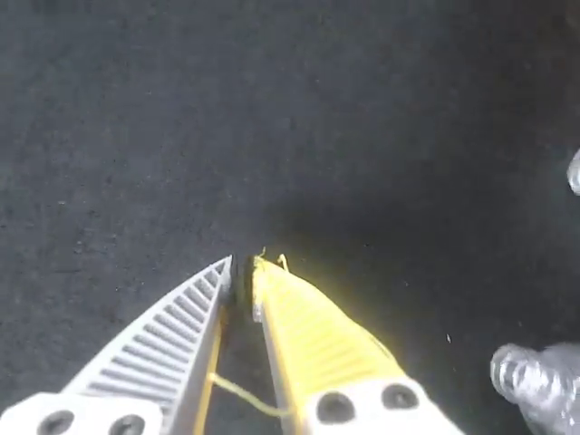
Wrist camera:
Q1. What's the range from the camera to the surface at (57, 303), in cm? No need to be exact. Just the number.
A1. 15

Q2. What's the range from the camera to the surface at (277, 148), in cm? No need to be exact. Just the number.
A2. 15

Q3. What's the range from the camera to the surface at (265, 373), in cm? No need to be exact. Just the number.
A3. 15

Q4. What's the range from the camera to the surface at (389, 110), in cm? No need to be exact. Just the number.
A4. 15

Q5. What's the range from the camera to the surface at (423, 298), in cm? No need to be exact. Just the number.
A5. 16

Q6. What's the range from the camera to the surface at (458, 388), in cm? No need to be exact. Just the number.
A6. 17

